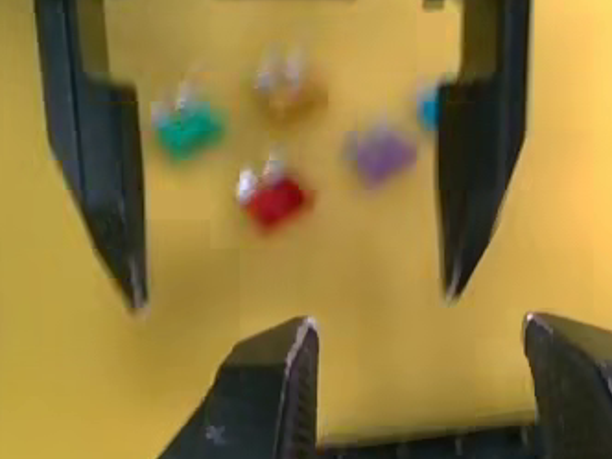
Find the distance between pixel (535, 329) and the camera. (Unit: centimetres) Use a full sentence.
Judging by eye, pixel (535, 329) is 9.5 centimetres from the camera.
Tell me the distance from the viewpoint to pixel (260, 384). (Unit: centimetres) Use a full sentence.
The distance from the camera to pixel (260, 384) comes out to 7.4 centimetres.
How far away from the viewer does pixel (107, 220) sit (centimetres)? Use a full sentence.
The camera is separated from pixel (107, 220) by 15.5 centimetres.
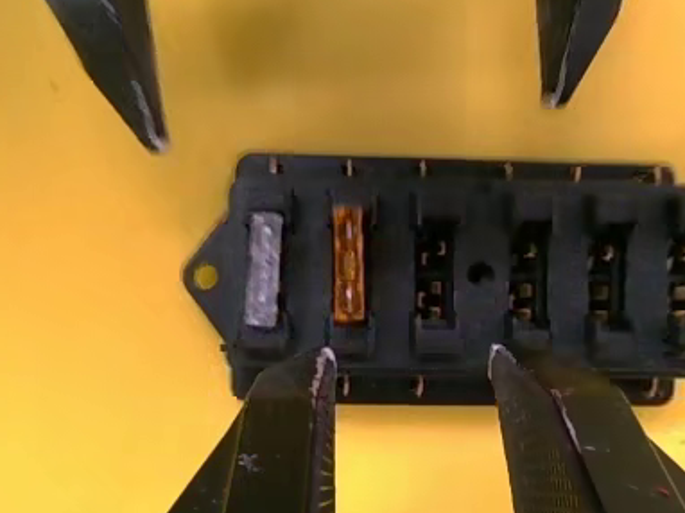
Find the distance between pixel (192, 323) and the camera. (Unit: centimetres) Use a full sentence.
Judging by eye, pixel (192, 323) is 14.8 centimetres from the camera.
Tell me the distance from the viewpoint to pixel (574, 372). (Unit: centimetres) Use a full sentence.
The distance from the camera to pixel (574, 372) comes out to 8.0 centimetres.
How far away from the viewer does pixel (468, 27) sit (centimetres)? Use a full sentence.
The camera is separated from pixel (468, 27) by 15.6 centimetres.
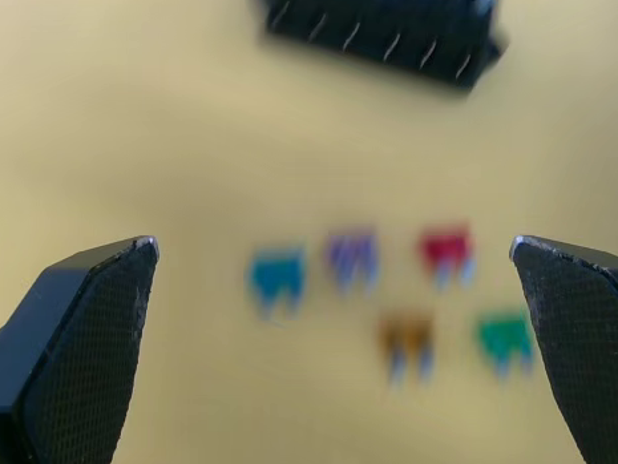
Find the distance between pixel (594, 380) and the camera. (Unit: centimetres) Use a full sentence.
Judging by eye, pixel (594, 380) is 8.0 centimetres from the camera.
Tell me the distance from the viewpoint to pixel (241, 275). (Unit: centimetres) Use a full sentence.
The distance from the camera to pixel (241, 275) comes out to 17.5 centimetres.
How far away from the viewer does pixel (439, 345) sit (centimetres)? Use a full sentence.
The camera is separated from pixel (439, 345) by 17.3 centimetres.
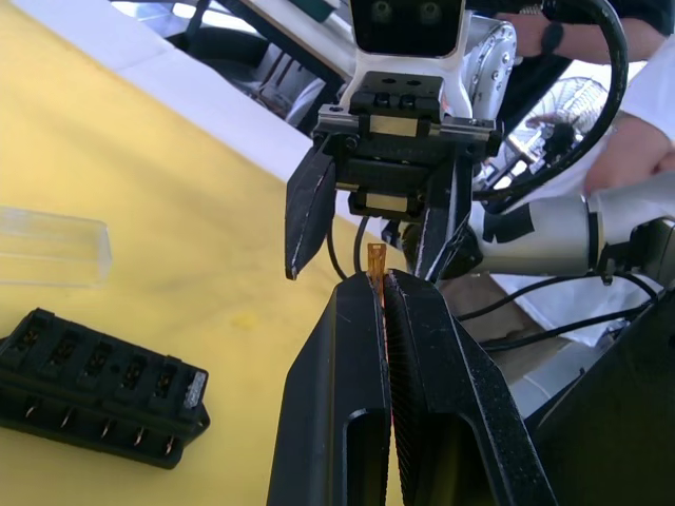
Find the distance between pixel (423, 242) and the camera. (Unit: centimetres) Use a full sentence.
Judging by eye, pixel (423, 242) is 14.2 centimetres from the camera.
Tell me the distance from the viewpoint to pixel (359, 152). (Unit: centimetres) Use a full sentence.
The distance from the camera to pixel (359, 152) comes out to 18.2 centimetres.
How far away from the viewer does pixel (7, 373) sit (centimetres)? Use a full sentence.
The camera is separated from pixel (7, 373) by 16.4 centimetres.
